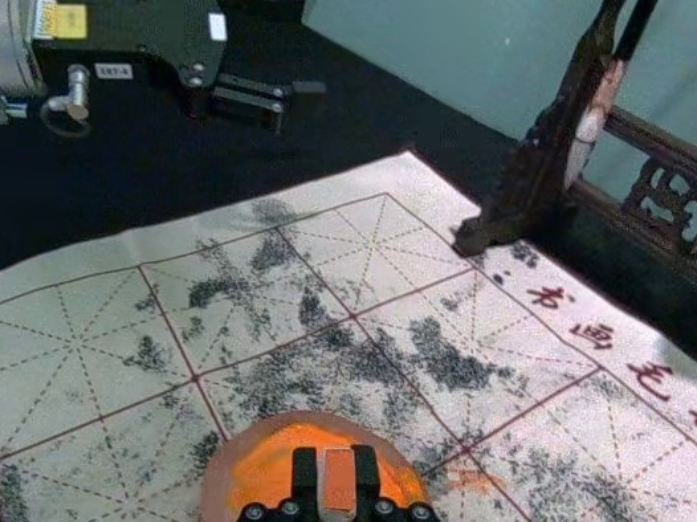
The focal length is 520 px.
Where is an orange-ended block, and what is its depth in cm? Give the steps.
Position in the image: (339, 461)
Endpoints: (339, 449), (339, 509)
Size in the image = 509 - 449 = 60 px
True size ~ 1.6 cm
Depth = focal length * true size / size in the image = 520 * 1.6 / 60 = 13.9 cm
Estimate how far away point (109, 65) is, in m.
0.265
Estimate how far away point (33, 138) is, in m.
0.436
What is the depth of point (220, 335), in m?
0.294
